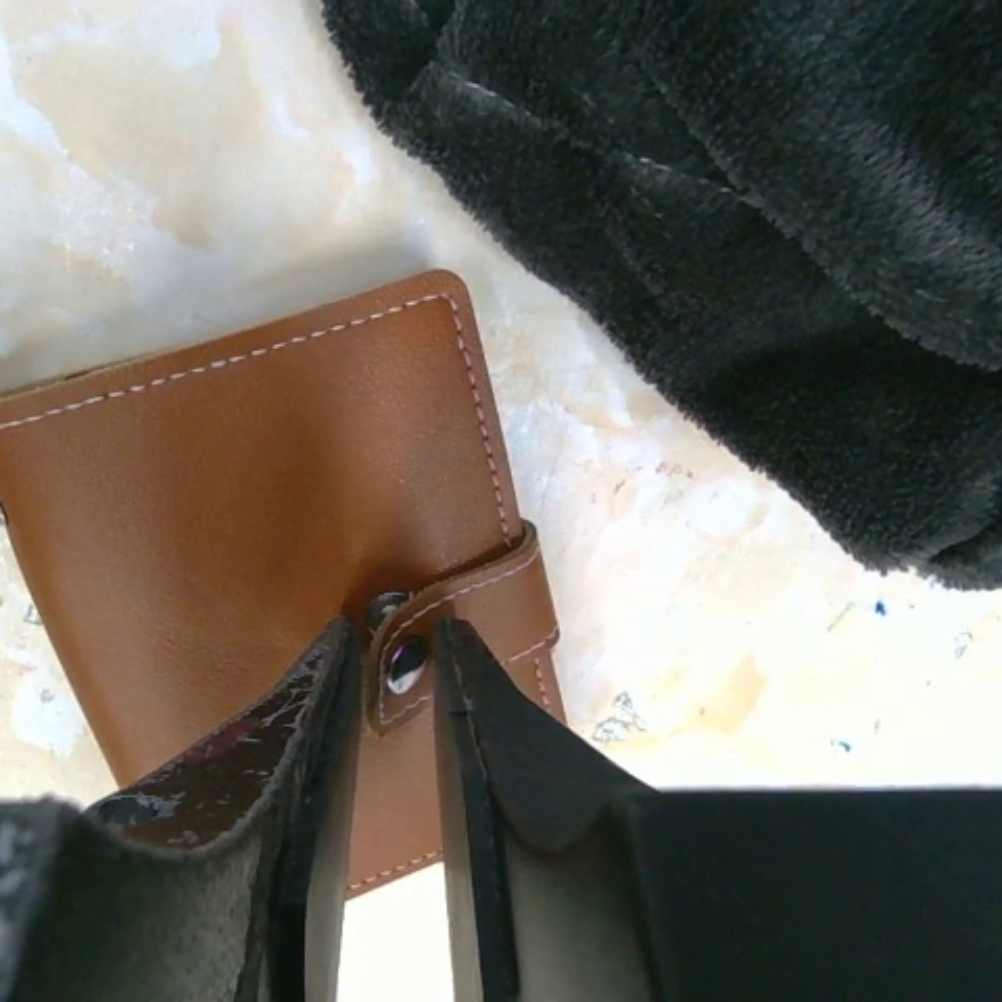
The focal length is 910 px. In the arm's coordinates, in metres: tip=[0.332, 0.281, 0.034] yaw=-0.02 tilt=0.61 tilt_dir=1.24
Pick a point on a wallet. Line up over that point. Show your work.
Wallet: at (253, 481)
Going straight down, the gripper lands at: (398, 631)
Offset right in the picture ≈ -0.023 m
Offset up in the picture ≈ 0.027 m
Picture right, in the arm's axes = (cos(yaw), sin(yaw)) = (cos(-0.02), sin(-0.02)) = (1.000, -0.020)
Picture up, in the arm's axes = (-sin(yaw), cos(yaw)) = (0.020, 1.000)
Move = offset right * picture right + offset up * picture up = -0.023 * (1.000, -0.020) + 0.027 * (0.020, 1.000) = (-0.022, 0.027) m
Goal = tip + move = (0.332, 0.281) + (-0.022, 0.027) = (0.310, 0.308) m
Length of the move = sqrt((-0.022)^2 + 0.027^2) = 0.035 m
Already lined up (within 0.02 m)? 0.035 >= 0.02, so no
